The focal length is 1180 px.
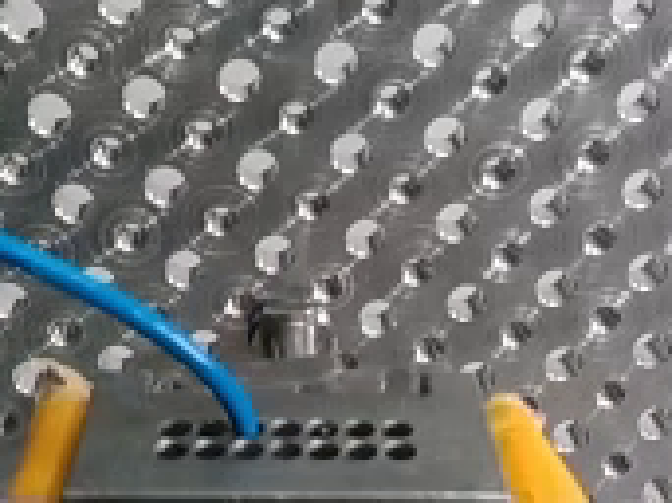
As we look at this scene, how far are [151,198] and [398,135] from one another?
5.4 centimetres

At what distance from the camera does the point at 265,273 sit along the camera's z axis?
26.0cm

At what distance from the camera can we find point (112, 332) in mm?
263

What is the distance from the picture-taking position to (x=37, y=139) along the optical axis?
0.797ft

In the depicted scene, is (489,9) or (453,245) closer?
(489,9)

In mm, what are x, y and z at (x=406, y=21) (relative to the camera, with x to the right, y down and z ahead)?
(14, -46, 239)

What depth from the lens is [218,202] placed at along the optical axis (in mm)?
252

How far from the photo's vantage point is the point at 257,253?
0.258 meters

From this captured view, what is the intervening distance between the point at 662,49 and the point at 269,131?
0.082 m

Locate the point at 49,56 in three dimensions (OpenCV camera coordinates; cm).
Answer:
(-5.8, -3.9, 23.6)

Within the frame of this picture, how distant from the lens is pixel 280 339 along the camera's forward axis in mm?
261

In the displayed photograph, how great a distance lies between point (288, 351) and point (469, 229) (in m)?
0.048

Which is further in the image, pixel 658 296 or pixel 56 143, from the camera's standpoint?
pixel 658 296

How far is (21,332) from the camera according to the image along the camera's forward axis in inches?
10.28

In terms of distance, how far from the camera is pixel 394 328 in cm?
26.8

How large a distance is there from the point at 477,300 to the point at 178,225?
0.069 m

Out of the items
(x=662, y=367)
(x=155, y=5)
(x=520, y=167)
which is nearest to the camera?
(x=155, y=5)

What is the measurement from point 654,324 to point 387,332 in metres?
0.060

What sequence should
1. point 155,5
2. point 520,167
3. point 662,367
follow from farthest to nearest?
1. point 662,367
2. point 520,167
3. point 155,5

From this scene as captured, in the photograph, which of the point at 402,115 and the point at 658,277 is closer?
the point at 402,115

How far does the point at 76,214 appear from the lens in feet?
0.822

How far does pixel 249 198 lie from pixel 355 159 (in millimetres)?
24

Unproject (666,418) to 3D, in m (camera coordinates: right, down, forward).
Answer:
(0.078, 0.040, 0.285)
